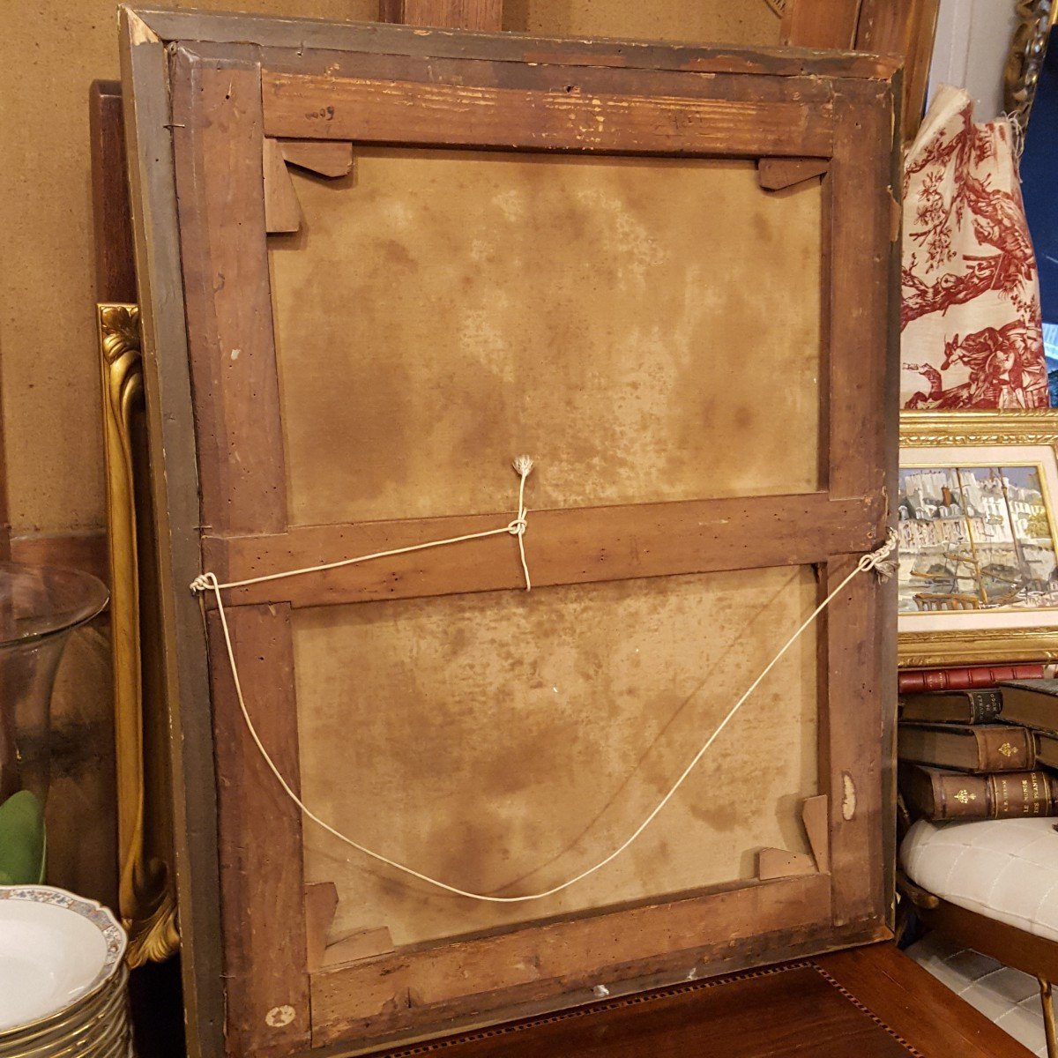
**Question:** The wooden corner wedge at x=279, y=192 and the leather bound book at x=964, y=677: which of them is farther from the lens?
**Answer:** leather bound book

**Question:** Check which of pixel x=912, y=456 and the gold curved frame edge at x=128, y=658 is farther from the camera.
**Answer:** pixel x=912, y=456

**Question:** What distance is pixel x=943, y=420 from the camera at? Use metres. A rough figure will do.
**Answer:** 1.8

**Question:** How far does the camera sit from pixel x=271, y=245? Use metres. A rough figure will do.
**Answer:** 1.4

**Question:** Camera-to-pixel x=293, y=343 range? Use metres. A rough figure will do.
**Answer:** 1.4

